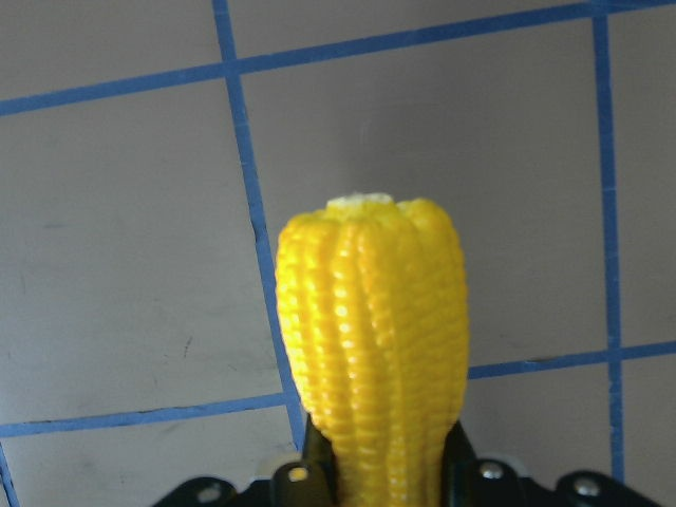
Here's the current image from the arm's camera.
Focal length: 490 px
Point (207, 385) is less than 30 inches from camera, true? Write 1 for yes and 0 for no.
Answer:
1
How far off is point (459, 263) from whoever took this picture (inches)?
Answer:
4.8 inches
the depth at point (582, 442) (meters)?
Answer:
0.371 meters
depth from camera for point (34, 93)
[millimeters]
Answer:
331 millimeters
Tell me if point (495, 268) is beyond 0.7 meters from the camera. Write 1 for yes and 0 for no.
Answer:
0
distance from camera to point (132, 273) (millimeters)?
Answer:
354 millimeters
